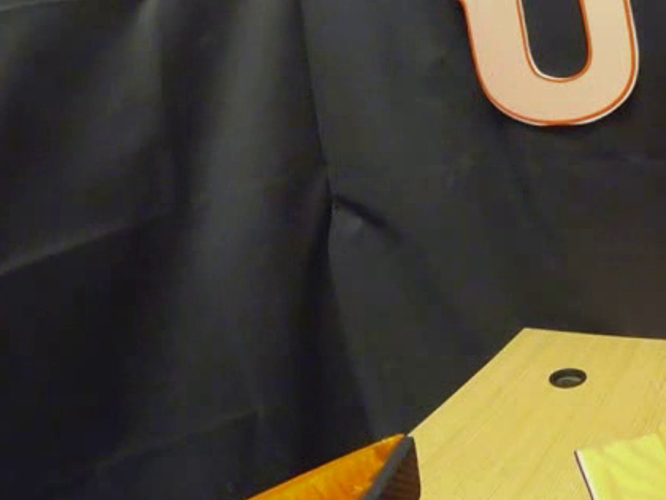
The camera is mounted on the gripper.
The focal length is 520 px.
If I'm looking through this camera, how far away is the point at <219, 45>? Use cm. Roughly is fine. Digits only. 83
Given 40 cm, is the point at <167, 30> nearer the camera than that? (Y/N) N
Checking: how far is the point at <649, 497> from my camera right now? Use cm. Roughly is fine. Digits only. 37
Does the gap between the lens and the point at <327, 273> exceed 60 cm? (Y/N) Y
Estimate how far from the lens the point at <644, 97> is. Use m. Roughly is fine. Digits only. 0.57
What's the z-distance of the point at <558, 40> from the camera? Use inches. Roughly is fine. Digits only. 25
